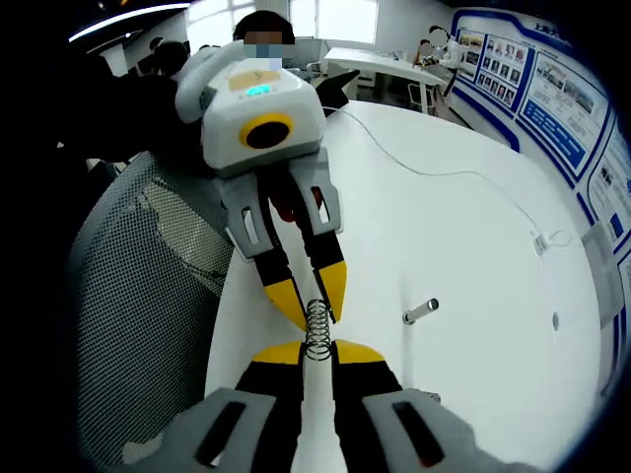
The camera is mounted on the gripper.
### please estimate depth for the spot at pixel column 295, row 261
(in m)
0.251

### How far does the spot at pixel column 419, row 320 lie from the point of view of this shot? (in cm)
21.1

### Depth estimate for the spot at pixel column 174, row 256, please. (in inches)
7.9

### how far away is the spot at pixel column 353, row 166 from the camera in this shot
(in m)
0.354

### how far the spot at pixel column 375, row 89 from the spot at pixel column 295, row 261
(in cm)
392.0

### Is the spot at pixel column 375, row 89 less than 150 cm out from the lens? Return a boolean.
false

